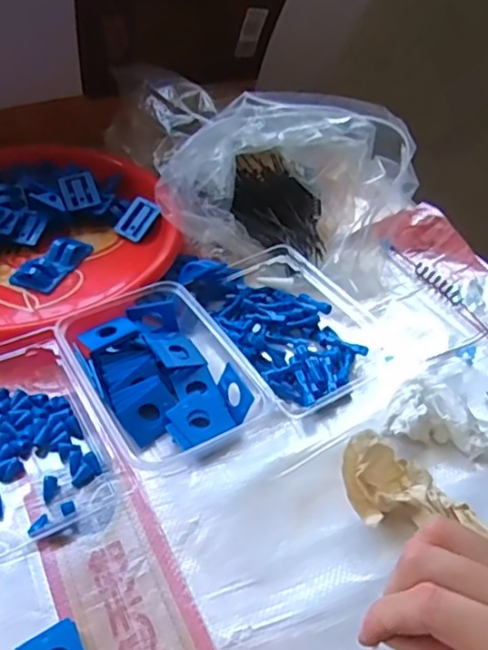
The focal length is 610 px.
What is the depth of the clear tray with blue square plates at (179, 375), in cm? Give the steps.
Edge pixels: (122, 295), (213, 453)
Real span ≈ 14.1 cm
Span in the image = √((213 − 122)² + (453 − 295)²) = 182 px
Depth = focal length × real span ÷ span in the image = 610 × 14.1 ÷ 182 = 47.3 cm
